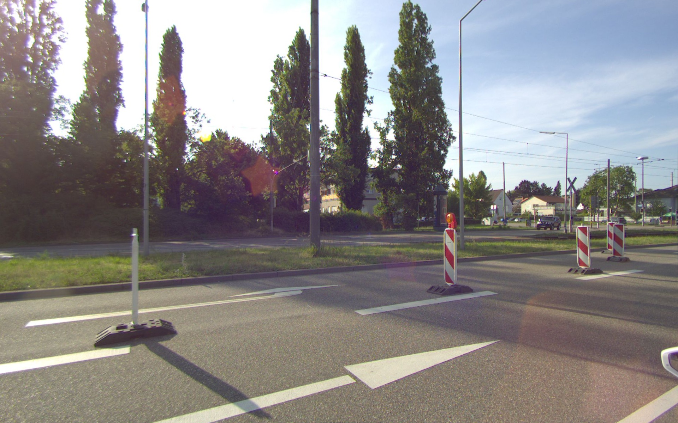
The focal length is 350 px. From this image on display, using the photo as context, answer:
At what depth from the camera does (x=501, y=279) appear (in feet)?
25.2

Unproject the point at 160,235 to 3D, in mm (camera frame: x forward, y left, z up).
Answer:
(22946, 11979, -1354)

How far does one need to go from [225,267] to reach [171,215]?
1972 cm

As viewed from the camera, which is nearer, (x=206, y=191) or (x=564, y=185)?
(x=206, y=191)

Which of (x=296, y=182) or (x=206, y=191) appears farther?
(x=296, y=182)

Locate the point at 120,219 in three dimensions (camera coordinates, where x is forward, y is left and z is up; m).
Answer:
(23.41, 14.89, -0.37)

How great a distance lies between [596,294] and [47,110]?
33.1 meters

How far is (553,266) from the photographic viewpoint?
374 inches

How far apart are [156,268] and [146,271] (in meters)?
0.31

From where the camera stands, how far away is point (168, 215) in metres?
25.1

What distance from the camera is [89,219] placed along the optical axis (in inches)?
887

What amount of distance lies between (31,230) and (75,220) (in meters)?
2.51

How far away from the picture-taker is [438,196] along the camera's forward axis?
39755mm

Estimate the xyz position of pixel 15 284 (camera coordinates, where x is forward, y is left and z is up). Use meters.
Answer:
(6.02, 5.64, -1.18)

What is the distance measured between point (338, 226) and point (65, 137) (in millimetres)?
22411

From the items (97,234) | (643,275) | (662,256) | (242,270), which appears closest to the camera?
(242,270)

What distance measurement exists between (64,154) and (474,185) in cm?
6480

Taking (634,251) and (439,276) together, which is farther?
(634,251)

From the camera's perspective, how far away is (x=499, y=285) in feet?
23.1

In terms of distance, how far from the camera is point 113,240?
2091 cm

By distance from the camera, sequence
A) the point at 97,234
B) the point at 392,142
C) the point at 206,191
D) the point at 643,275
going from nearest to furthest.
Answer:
the point at 643,275 < the point at 97,234 < the point at 206,191 < the point at 392,142

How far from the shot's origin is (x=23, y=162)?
2427 cm

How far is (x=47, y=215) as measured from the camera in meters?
21.0
